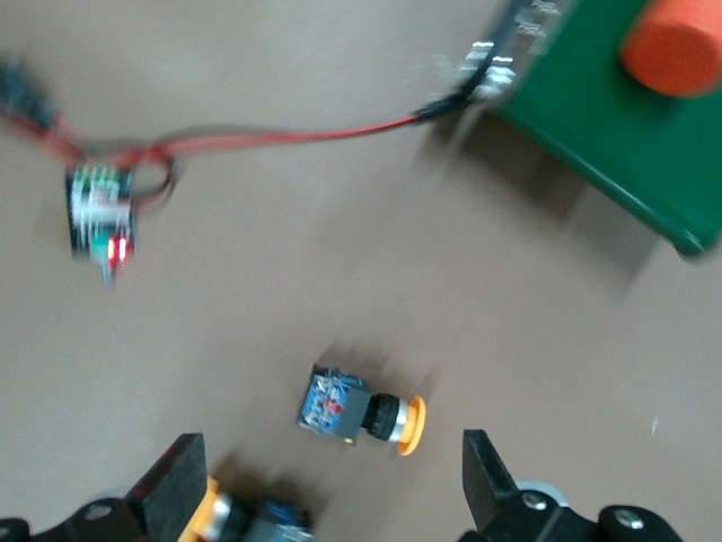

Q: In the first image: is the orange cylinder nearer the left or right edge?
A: Right.
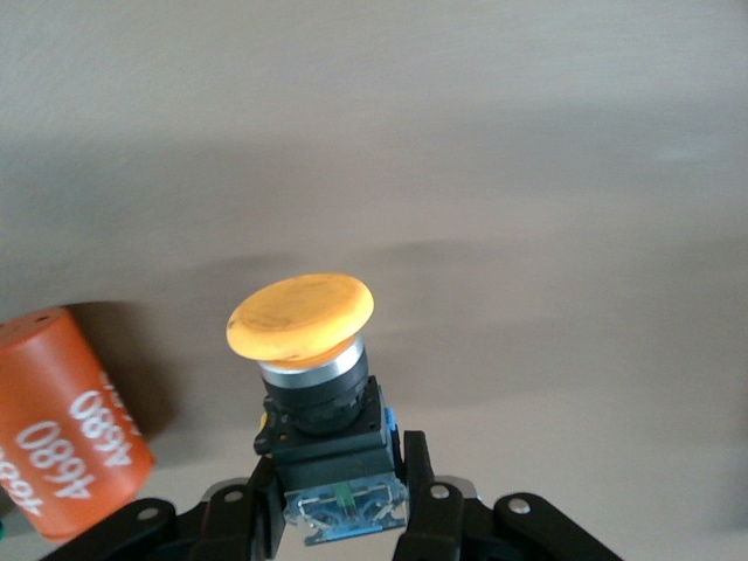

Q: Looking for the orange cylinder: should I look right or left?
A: Left.
